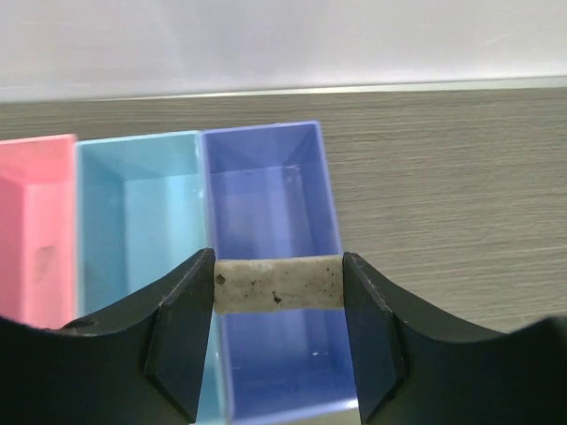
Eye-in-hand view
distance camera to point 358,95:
32cm
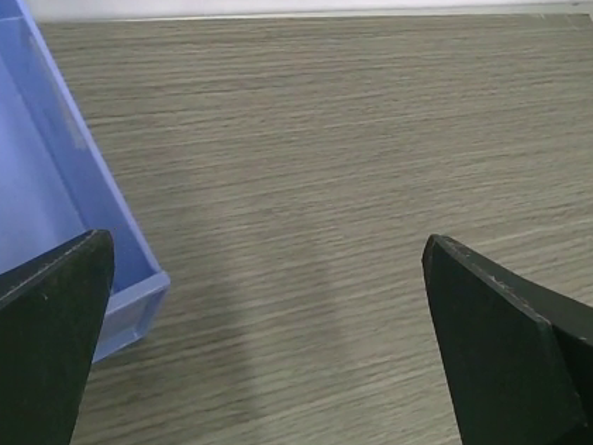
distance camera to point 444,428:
24cm
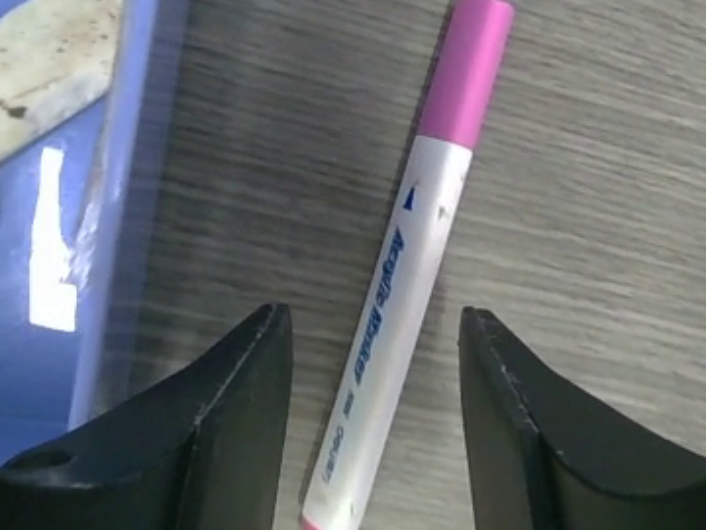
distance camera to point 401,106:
16cm
